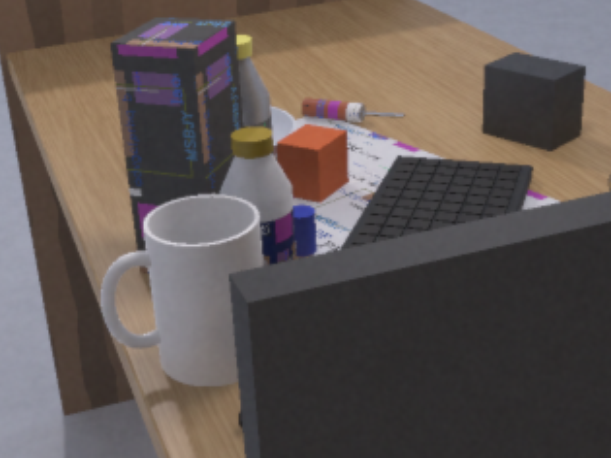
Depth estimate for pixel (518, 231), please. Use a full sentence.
The distance between the lens and pixel (518, 231) is 35.3 centimetres.
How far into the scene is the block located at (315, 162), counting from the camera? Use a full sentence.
The distance from the camera to the block located at (315, 162) is 95.8 centimetres.
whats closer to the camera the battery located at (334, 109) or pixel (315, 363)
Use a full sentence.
From the camera's viewpoint, the closer of the battery located at (334, 109) and pixel (315, 363) is pixel (315, 363).
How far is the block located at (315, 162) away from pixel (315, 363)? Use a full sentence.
The straight-line distance between the block located at (315, 162) and pixel (315, 363) is 62.9 centimetres.
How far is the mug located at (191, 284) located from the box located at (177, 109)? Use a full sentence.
Taking depth into account, the mug located at (191, 284) and the box located at (177, 109) are 16.4 centimetres apart.
